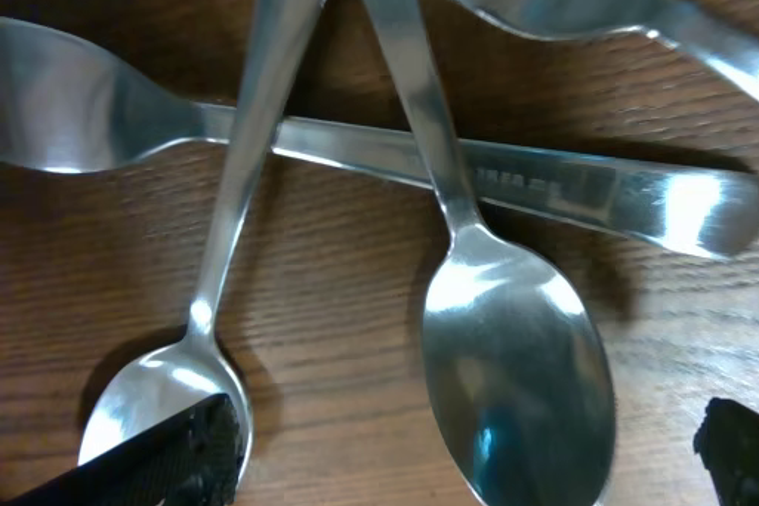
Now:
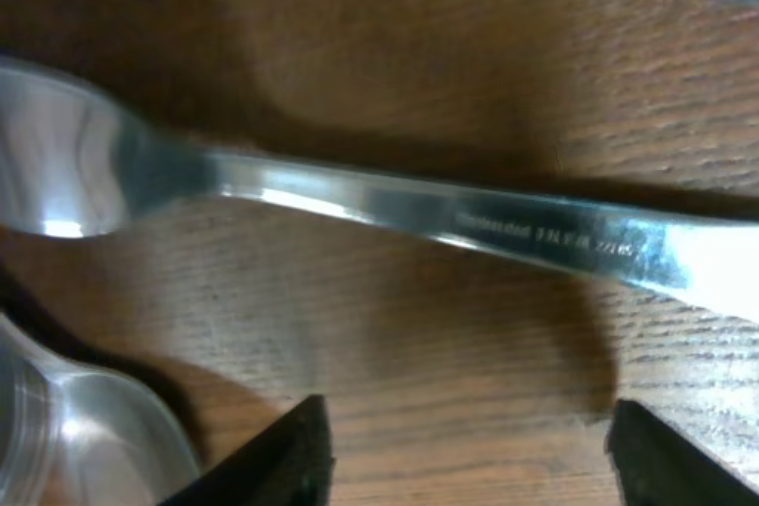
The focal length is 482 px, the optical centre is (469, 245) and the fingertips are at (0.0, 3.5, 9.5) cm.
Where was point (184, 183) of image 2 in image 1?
[174, 129]
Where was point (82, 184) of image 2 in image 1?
[81, 127]
